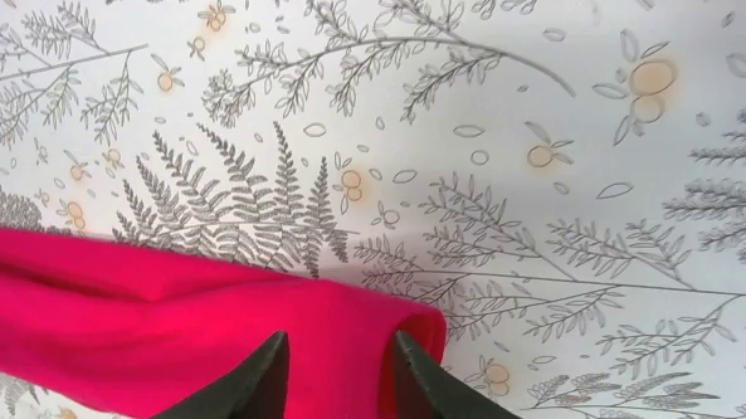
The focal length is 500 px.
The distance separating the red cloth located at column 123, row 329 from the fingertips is 0.17 metres.
